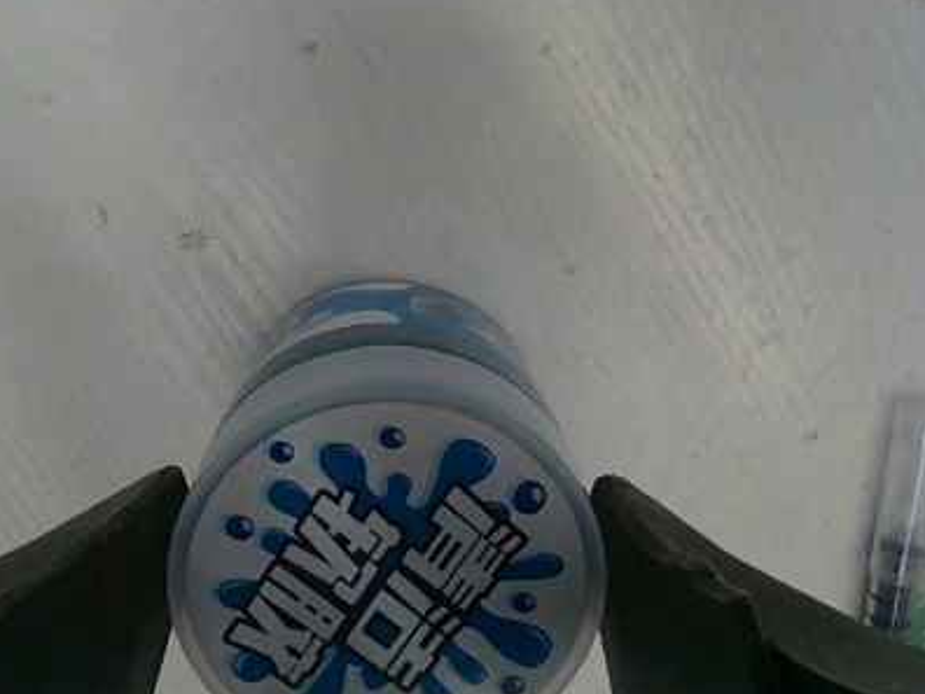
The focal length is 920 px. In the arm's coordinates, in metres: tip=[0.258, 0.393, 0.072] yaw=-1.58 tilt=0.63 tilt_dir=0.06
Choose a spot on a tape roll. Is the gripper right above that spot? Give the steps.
Tape roll: at (391, 606)
Spot straight below the gripper: (387, 498)
Error right in the image ≈ 0.003 m
Error up in the image ≈ -0.008 m
Image right, in the arm's axes = (cos(yaw), sin(yaw)) = (cos(-1.58), sin(-1.58)) = (-0.009, -1.000)
Image up, in the arm's axes = (-sin(yaw), cos(yaw)) = (1.000, -0.009)
Move = error right × image right + error up × image up = 0.003 × (-0.009, -1.000) + (-0.008) × (1.000, -0.009) = (-0.008, -0.003) m
Goal = tip + move = (0.258, 0.393) + (-0.008, -0.003) = (0.250, 0.390) m
Length of the move = √((-0.008)² + (-0.003)²) = 0.009 m
Lined up (within 0.02 m)? 0.009 < 0.02, so yes
